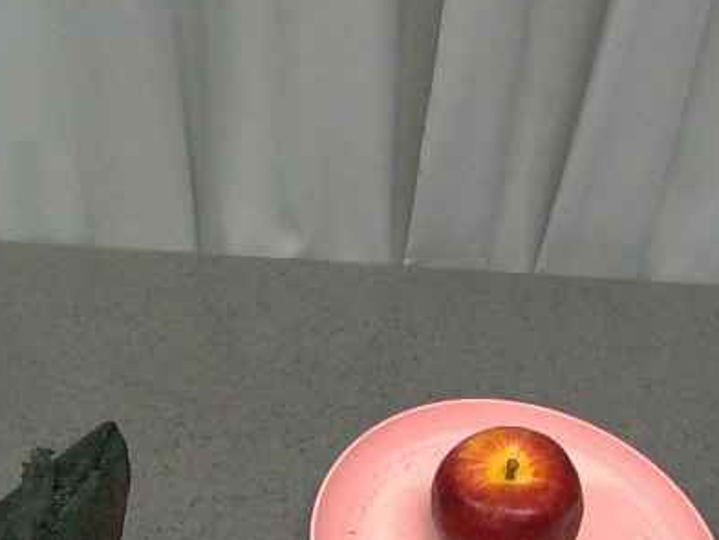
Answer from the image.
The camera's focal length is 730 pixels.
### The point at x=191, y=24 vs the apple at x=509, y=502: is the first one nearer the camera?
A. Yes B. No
B

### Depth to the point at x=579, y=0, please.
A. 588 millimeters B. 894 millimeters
A

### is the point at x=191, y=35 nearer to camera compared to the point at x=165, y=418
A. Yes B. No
B

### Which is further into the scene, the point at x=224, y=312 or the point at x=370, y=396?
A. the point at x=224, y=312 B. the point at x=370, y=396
A

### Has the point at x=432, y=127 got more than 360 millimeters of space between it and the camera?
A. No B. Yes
B

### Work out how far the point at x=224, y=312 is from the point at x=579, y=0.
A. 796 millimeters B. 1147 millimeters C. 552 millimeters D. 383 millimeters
D

